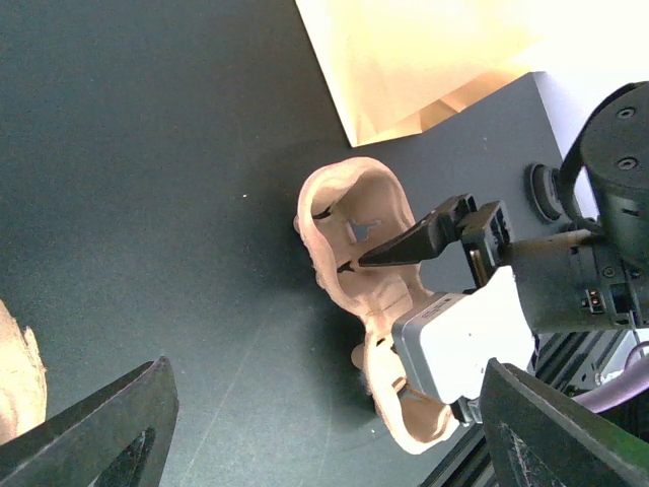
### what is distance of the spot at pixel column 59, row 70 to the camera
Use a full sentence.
As far as I can tell, the spot at pixel column 59, row 70 is 22.3 centimetres from the camera.

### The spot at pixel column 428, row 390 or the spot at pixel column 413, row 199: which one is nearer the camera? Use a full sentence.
Comparing the spot at pixel column 428, row 390 with the spot at pixel column 413, row 199, the nearer to the camera is the spot at pixel column 428, row 390.

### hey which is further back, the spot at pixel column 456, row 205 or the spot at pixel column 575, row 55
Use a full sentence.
Ranking the spot at pixel column 456, row 205 and the spot at pixel column 575, row 55 by depth, the farther comes out as the spot at pixel column 575, row 55.

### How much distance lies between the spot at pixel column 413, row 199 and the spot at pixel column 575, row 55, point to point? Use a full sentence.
The straight-line distance between the spot at pixel column 413, row 199 and the spot at pixel column 575, row 55 is 47.7 centimetres.

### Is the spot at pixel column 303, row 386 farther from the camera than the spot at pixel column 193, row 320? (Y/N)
Y

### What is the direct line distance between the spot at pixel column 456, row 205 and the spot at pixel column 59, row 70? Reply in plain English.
Straight-line distance, the spot at pixel column 456, row 205 to the spot at pixel column 59, row 70: 24.7 centimetres.

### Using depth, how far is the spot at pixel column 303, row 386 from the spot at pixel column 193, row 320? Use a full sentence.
The real-world distance between the spot at pixel column 303, row 386 and the spot at pixel column 193, row 320 is approximately 9.1 centimetres.

